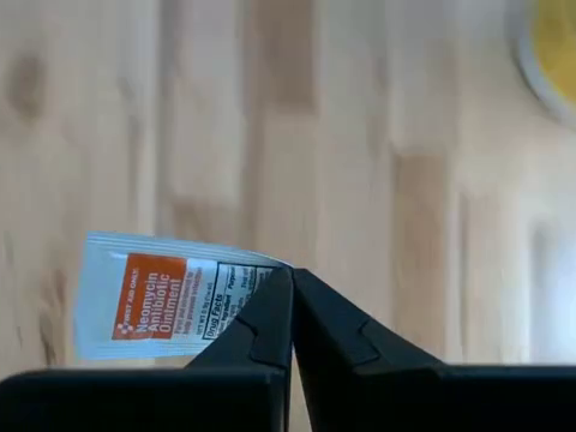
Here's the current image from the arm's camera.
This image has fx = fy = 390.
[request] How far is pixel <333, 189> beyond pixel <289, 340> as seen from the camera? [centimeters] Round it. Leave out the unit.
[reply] 15
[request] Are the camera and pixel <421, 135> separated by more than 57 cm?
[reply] no
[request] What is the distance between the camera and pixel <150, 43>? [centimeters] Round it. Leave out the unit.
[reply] 20
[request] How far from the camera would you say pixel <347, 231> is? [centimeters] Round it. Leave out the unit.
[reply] 22
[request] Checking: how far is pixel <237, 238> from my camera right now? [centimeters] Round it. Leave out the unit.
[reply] 21
